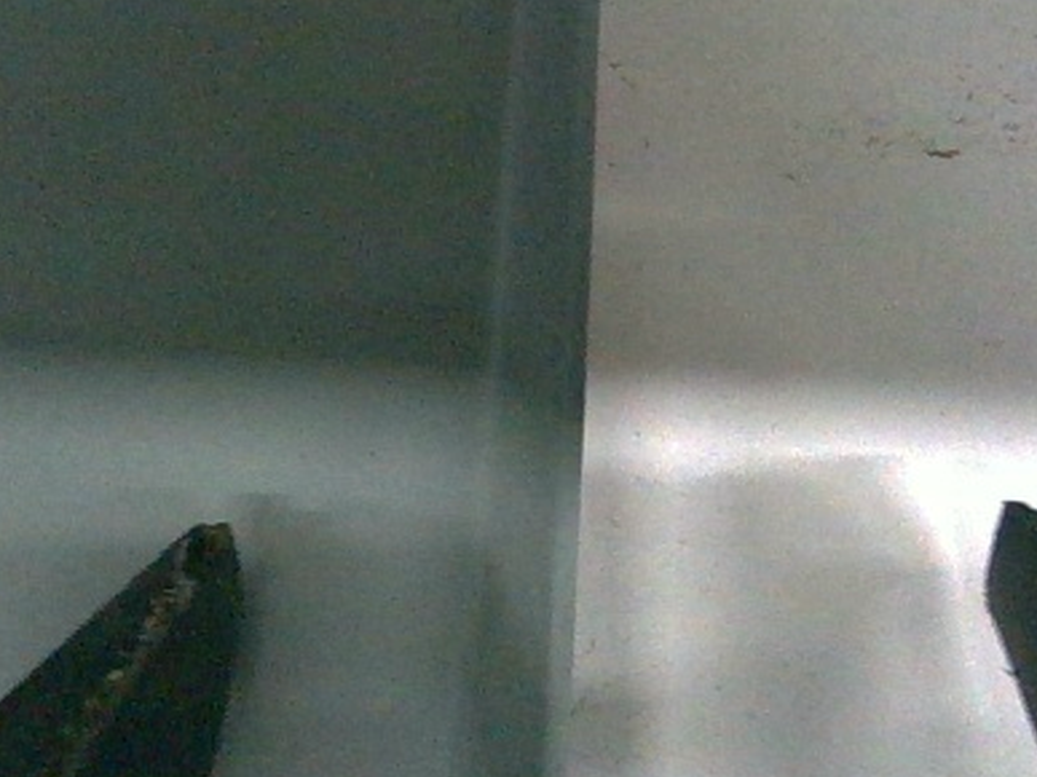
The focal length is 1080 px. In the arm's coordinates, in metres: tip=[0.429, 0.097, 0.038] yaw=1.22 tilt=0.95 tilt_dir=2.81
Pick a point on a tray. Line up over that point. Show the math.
Tray: at (89, 52)
Spot straight below the gripper: (600, 574)
Gap right in the picture ≈ -0.064 m
Gap up in the picture ≈ 0.064 m
Picture right, in the arm's axes = (cos(yaw), sin(yaw)) = (cos(1.22), sin(1.22)) = (0.344, 0.939)
Picture up, in the arm's axes = (-sin(yaw), cos(yaw)) = (-0.939, 0.344)
Move = gap right × picture right + gap up × picture up = -0.064 × (0.344, 0.939) + 0.064 × (-0.939, 0.344) = (-0.082, -0.038) m
Goal = tip + move = (0.429, 0.097) + (-0.082, -0.038) = (0.347, 0.059) m
Distance to move = √((-0.082)² + (-0.038)²) = 0.090 m
Lined up already (within 0.02 m)? 0.090 ≥ 0.02, so no
